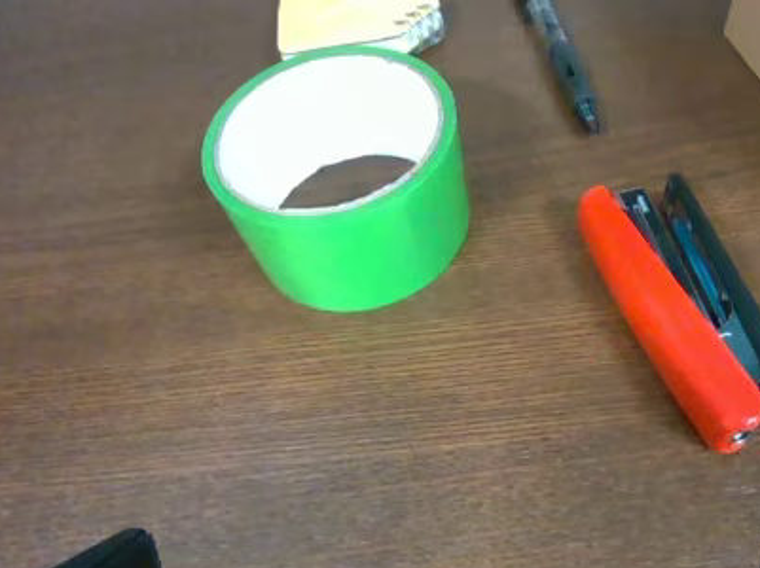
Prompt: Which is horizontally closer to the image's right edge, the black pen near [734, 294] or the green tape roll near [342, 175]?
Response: the black pen

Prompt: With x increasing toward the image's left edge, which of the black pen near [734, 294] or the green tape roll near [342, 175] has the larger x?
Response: the green tape roll

